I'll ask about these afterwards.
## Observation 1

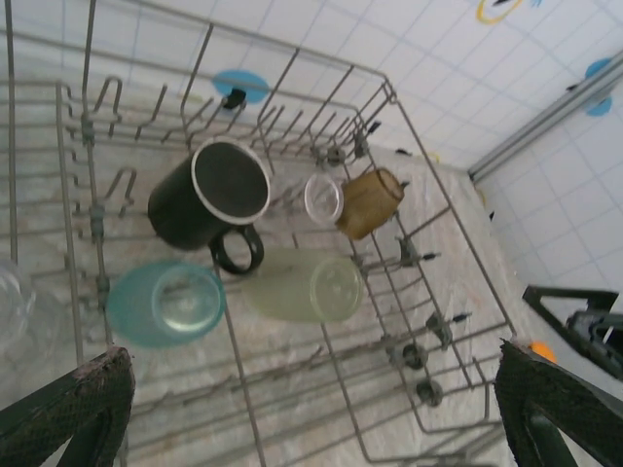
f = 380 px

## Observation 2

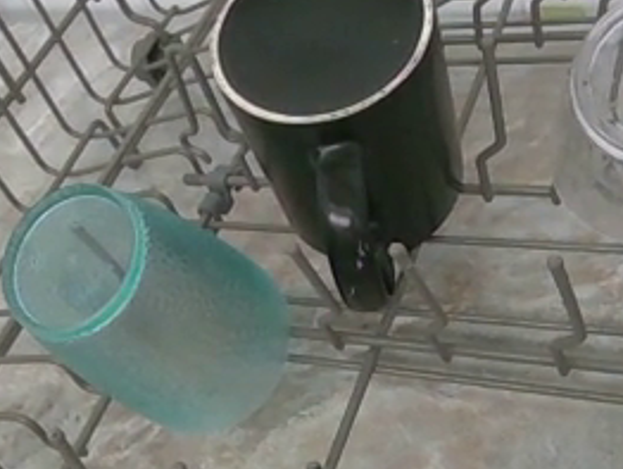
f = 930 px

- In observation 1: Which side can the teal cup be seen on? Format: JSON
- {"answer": "left"}
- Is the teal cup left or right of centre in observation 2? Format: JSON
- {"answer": "left"}
